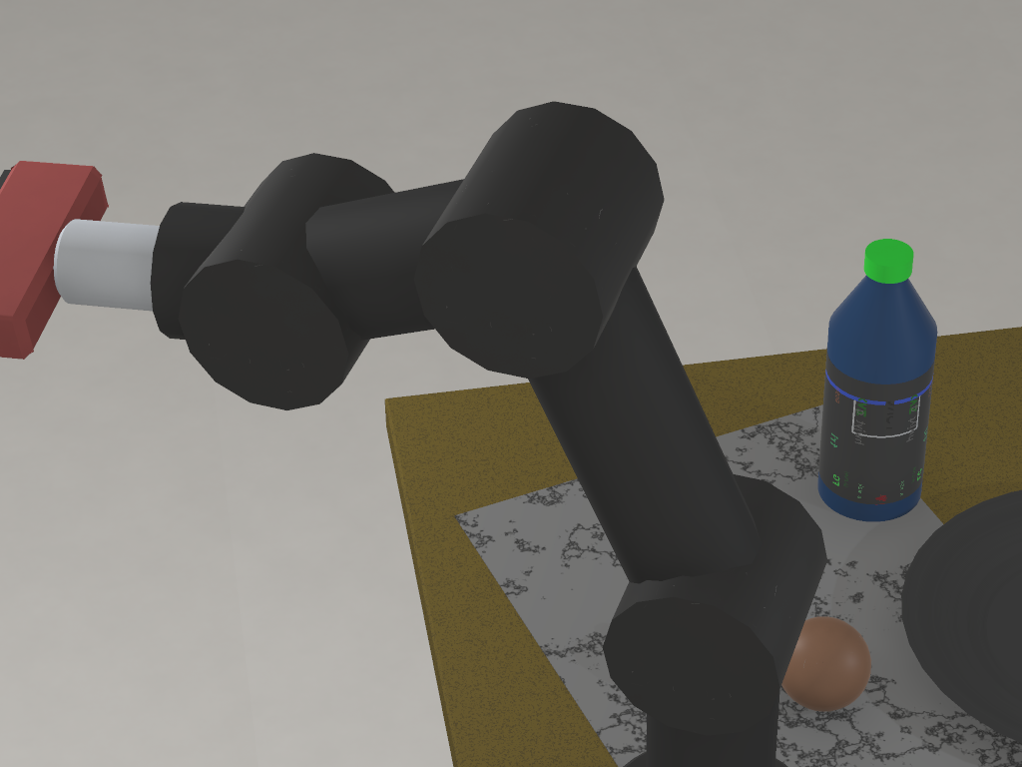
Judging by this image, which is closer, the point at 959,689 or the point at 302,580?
the point at 959,689

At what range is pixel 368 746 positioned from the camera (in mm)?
2887

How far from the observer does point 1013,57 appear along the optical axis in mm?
3978

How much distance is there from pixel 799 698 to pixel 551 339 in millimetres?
416

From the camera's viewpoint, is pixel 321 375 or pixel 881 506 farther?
pixel 881 506

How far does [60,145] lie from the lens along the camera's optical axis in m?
3.83

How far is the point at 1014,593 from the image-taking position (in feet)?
5.56

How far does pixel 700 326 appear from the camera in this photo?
347.0cm

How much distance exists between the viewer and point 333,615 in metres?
3.05

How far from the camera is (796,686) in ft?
5.23

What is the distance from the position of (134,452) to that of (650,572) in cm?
199.2

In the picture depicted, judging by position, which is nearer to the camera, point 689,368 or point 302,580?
point 689,368

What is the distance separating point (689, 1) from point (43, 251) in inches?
110.16

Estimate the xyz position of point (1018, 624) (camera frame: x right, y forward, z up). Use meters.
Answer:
(0.316, 1.672, -0.150)

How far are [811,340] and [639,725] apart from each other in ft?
6.14

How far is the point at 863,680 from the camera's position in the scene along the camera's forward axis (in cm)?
159.7

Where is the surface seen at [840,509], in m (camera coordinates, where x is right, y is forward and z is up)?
(0.217, 1.761, -0.083)
